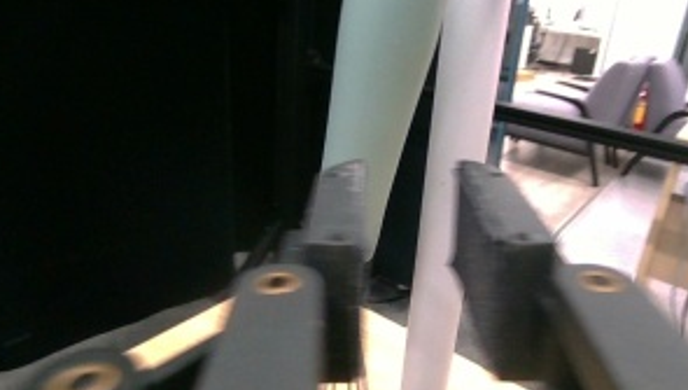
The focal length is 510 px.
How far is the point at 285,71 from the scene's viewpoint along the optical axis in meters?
1.44

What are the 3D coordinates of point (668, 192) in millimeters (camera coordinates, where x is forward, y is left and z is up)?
(1308, -880, 6)

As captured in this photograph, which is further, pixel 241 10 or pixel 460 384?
pixel 241 10

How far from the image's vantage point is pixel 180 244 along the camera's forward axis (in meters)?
1.43

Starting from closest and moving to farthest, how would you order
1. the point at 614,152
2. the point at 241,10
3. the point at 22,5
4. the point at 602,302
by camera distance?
the point at 602,302
the point at 22,5
the point at 241,10
the point at 614,152

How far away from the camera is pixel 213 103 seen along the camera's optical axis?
136.1 cm

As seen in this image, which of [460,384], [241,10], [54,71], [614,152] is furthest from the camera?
[614,152]

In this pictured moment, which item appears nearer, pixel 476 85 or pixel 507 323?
pixel 507 323

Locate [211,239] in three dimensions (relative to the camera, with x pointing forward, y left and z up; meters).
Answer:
(1.506, 0.382, -0.128)

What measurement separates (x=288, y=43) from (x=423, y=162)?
52.5 centimetres

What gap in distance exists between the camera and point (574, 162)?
347.6 centimetres

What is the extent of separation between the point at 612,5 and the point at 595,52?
1.374ft

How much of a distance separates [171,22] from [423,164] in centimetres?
79.0

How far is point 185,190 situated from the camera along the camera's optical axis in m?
1.39

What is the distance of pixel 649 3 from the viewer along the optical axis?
4166 millimetres

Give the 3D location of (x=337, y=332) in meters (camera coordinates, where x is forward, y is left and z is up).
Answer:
(0.080, 0.001, -0.022)

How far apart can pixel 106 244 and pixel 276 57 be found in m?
0.66

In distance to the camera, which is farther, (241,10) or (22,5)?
(241,10)

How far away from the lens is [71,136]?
112.7 cm

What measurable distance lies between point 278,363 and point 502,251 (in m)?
0.04

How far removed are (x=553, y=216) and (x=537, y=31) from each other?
2.86 metres

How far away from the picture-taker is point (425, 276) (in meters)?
0.18

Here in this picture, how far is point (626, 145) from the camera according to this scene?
0.99m
